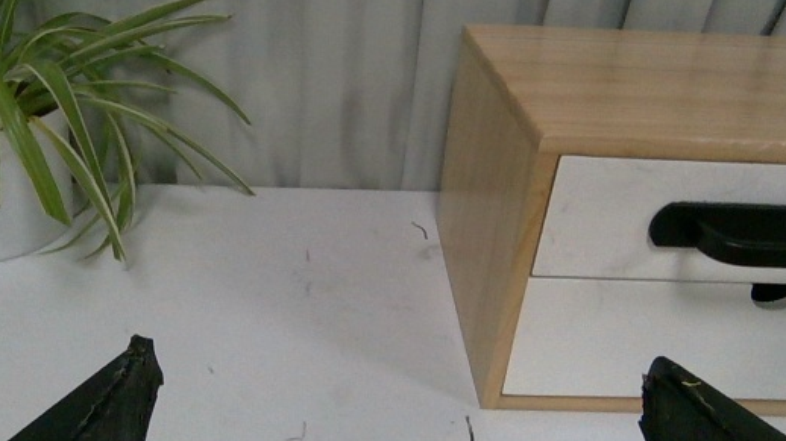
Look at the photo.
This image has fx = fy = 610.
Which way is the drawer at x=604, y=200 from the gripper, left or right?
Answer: Right.
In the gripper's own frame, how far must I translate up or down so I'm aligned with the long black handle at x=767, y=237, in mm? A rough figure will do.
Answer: Down: 97 millimeters.
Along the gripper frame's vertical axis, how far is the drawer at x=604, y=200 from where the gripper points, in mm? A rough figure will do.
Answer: Down: 87 millimeters.
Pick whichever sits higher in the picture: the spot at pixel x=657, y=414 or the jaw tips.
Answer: The jaw tips.
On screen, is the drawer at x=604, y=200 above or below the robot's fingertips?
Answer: Above.
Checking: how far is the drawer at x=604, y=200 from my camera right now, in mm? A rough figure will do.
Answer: 334 millimeters.
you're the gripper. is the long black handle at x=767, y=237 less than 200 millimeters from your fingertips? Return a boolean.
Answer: False
